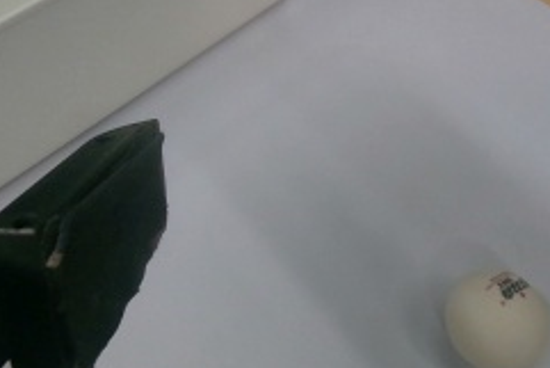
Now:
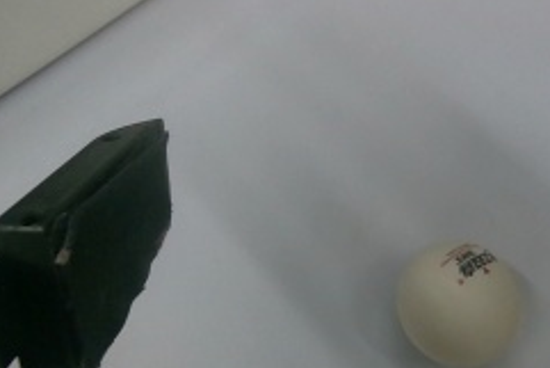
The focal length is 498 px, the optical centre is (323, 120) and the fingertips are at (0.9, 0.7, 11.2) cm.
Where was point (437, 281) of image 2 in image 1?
[483, 303]
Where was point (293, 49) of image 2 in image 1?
[341, 93]
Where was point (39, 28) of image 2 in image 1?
[125, 73]
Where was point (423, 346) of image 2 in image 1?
[469, 357]
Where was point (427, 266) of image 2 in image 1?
[473, 289]
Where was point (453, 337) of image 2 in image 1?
[495, 348]
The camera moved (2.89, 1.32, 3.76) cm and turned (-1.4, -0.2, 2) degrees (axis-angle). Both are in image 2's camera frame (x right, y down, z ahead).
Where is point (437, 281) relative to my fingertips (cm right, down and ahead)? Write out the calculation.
Match in image 1: (483, 303)
Lens distortion: small
With the camera's turn undone = (483, 303) rotated by (1.4, 0.2, -2) degrees = (490, 284)
Disparity in x = 490 - 437 = 53 px
Pixels from centre = 490 - 323 = 167 px
Depth = (focal length * move right - pixels from centre * move ahead) / disparity = (498 * 2.89 - 167 * 3.76) / 53 = (1439.22 - 627.92) / 53 = 811.3 / 53 = 15.3 cm
Right of the camera = (x - centre x) * depth / focal length = (437 - 323) * 15.3 / 498 = 3.5 cm
Down from the camera = (y - centre y) * depth / focal length = (281 - 120) * 15.3 / 498 = 4.9 cm
Offset = (right, down, depth) - fingertips = (3.5, 4.9, 15.3) - (0.9, 0.7, 11.2) = (2.6, 4.2, 4.1) cm
If I closed now, would that point be between the fingertips? no
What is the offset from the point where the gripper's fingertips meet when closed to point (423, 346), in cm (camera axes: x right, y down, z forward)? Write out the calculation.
Match in image 1: (469, 357)
Lens distortion: small
With the camera's turn undone = (469, 357) rotated by (1.4, 0.2, -2) degrees = (477, 337)
Disparity in x = 477 - 423 = 54 px
Pixels from centre = 477 - 323 = 154 px
Depth = (focal length * move right - pixels from centre * move ahead) / disparity = (498 * 2.89 - 154 * 3.76) / 54 = (1439.22 - 579.04) / 54 = 860.18 / 54 = 15.9 cm
Right of the camera = (x - centre x) * depth / focal length = (423 - 323) * 15.9 / 498 = 3.2 cm
Down from the camera = (y - centre y) * depth / focal length = (346 - 120) * 15.9 / 498 = 7.2 cm
Offset = (right, down, depth) - fingertips = (3.2, 7.2, 15.9) - (0.9, 0.7, 11.2) = (2.3, 6.5, 4.7) cm
If I closed now, would that point be between the fingertips? no
